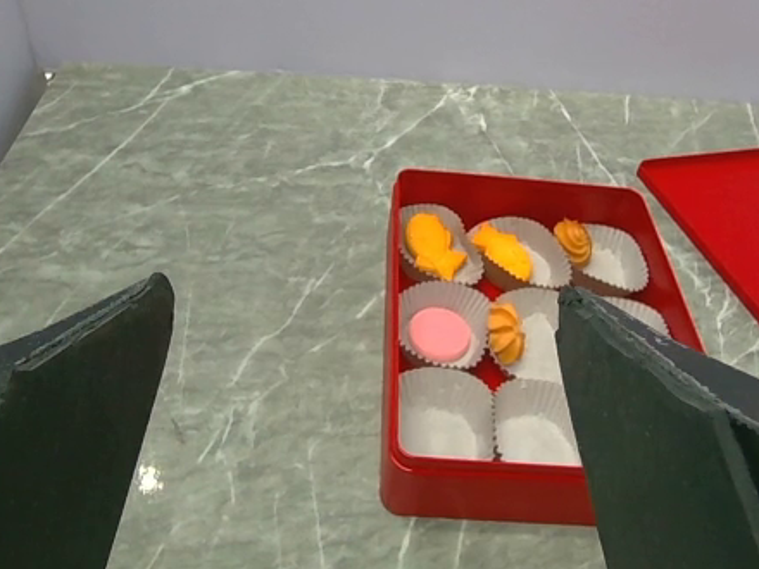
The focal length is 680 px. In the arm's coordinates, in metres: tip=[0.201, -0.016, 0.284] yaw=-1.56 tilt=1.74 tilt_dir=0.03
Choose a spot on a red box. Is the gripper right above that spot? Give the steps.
Red box: pixel (530, 493)
Spot straight below the gripper: below the image
Gap right in the image ≈ 0.110 m
Gap up in the image ≈ 0.079 m
Image right, in the arm's axes = (cos(yaw), sin(yaw)) = (cos(-1.56), sin(-1.56)) = (0.011, -1.000)
Image up, in the arm's axes = (-sin(yaw), cos(yaw)) = (1.000, 0.011)
Move = gap right · image right + gap up · image up = 0.110 · (0.011, -1.000) + 0.079 · (1.000, 0.011) = (0.080, -0.109) m
Target = tip + move = (0.201, -0.016) + (0.080, -0.109) = (0.281, -0.125) m
Length of the move = √(0.080² + (-0.109)²) = 0.135 m
Lined up (within 0.02 m)? 0.135 ≥ 0.02, so no
